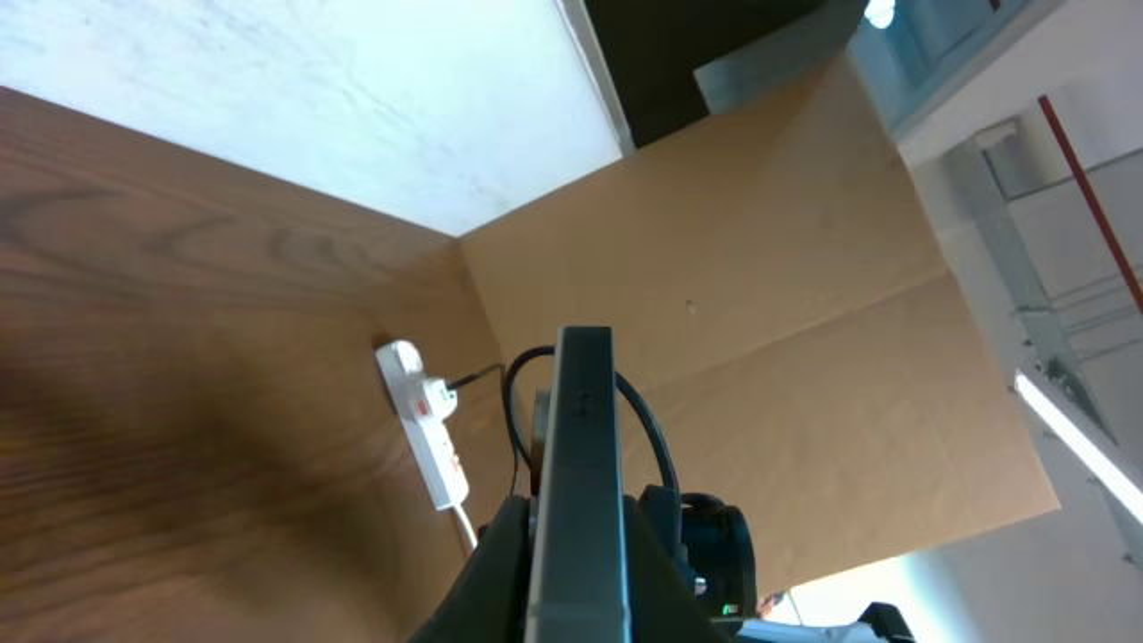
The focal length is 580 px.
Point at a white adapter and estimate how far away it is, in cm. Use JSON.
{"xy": [422, 395], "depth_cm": 67.1}
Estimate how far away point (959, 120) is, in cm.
235.0
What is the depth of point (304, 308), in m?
0.602
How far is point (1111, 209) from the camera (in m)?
2.268
